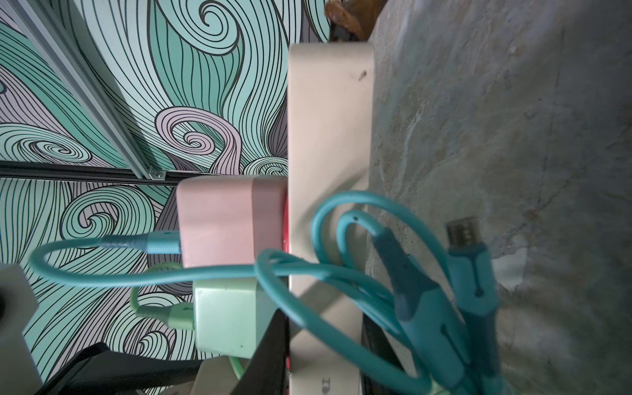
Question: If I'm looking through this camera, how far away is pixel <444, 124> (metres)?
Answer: around 0.142 metres

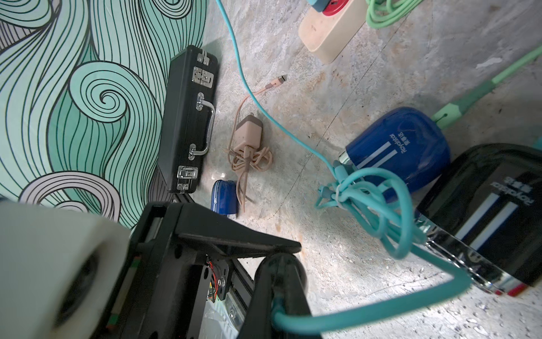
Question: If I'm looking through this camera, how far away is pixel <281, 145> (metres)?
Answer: around 0.264 metres

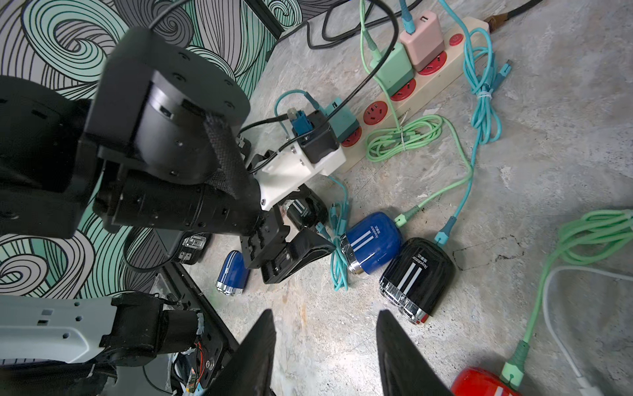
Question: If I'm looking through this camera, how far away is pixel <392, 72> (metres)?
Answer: around 0.283 metres

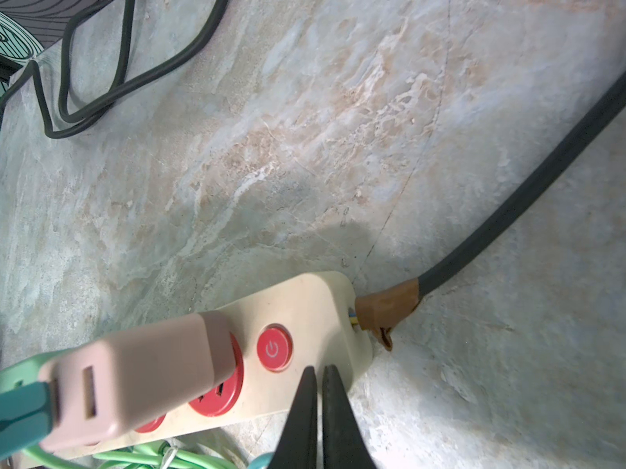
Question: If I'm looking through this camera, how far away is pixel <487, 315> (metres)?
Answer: around 0.101 metres

